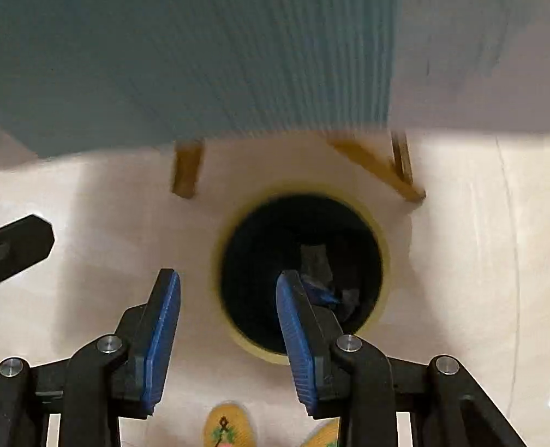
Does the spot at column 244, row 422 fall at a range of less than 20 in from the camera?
No
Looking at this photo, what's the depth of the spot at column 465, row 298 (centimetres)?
62.0 cm
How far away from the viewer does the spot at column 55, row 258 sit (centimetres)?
77.7 cm
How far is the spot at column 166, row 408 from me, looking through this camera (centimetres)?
66.5 cm
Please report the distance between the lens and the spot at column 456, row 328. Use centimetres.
61.1 cm
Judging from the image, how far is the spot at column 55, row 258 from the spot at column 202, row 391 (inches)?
21.0 in
